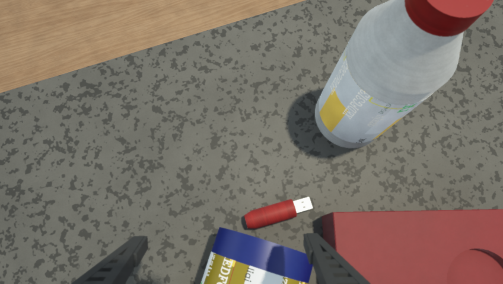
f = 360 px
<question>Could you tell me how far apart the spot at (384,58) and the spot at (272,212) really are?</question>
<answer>12.5 centimeters.</answer>
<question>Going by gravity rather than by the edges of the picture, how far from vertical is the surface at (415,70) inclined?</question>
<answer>25 deg.</answer>
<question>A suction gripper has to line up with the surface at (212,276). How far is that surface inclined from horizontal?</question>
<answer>55 deg.</answer>
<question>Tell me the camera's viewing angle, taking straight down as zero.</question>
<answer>16 deg.</answer>
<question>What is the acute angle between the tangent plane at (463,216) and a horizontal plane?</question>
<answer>0 deg.</answer>
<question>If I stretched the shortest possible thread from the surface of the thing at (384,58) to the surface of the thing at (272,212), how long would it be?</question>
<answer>4.8 centimeters.</answer>
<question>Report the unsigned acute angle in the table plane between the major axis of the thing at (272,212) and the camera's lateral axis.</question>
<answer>16 deg.</answer>
